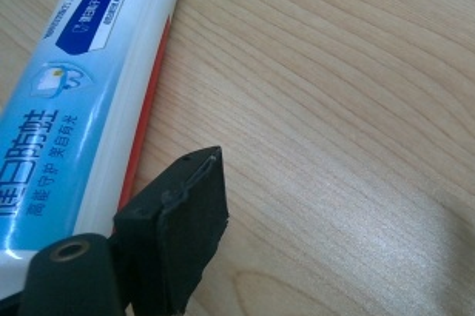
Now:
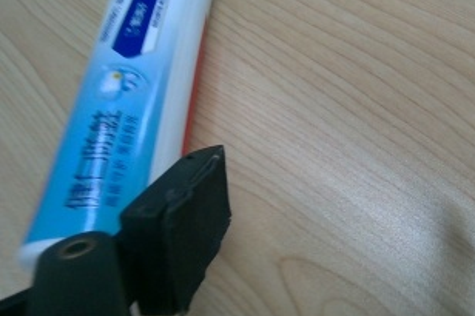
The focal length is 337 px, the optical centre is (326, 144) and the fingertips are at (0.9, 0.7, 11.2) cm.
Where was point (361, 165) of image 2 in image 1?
[326, 172]
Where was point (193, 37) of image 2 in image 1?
[152, 37]
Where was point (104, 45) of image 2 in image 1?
[47, 41]
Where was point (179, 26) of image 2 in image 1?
[136, 25]
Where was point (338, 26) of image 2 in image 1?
[307, 30]
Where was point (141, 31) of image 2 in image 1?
[90, 28]
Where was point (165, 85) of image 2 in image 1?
[115, 84]
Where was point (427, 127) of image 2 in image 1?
[397, 132]
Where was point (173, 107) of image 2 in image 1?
[122, 108]
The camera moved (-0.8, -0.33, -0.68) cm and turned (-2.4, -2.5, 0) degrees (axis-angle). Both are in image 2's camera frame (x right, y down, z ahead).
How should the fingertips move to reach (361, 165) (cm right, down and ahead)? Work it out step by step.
Same point in image 1: (326, 172)
Lens distortion: small
With the camera's turn undone = (326, 172) rotated by (2.4, 2.5, 0) degrees = (341, 158)
Disparity in x = 341 - 361 = -20 px
Pixels from centre = 341 - 326 = 15 px
Depth = (focal length * move right - pixels from centre * move ahead) / disparity = (337 * (-0.8) - 15 * (-0.68)) / (-20) = (-269.6 - (-10.2)) / (-20) = -259.4 / (-20) = 13.0 cm
Right of the camera = (x - centre x) * depth / focal length = (361 - 326) * 13.0 / 337 = 1.4 cm
Down from the camera = (y - centre y) * depth / focal length = (165 - 144) * 13.0 / 337 = 0.8 cm
Offset = (right, down, depth) - fingertips = (1.4, 0.8, 13.0) - (0.9, 0.7, 11.2) = (0.5, 0.1, 1.8) cm
If I closed now, would that point be between the fingertips? no
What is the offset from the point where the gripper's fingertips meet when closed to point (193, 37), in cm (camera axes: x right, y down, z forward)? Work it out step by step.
Same point in image 1: (152, 37)
Lens distortion: small
With the camera's turn undone = (152, 37) rotated by (2.4, 2.5, 0) degrees = (168, 24)
Disparity in x = 168 - 193 = -25 px
Pixels from centre = 168 - 326 = -158 px
Depth = (focal length * move right - pixels from centre * move ahead) / disparity = (337 * (-0.8) - (-158) * (-0.68)) / (-25) = (-269.6 - 107.44) / (-25) = -377.04 / (-25) = 15.1 cm
Right of the camera = (x - centre x) * depth / focal length = (193 - 326) * 15.1 / 337 = -6.0 cm
Down from the camera = (y - centre y) * depth / focal length = (37 - 144) * 15.1 / 337 = -4.8 cm
Offset = (right, down, depth) - fingertips = (-6.0, -4.8, 15.1) - (0.9, 0.7, 11.2) = (-6.9, -5.5, 3.9) cm
If I closed now, would that point be between the fingertips? no
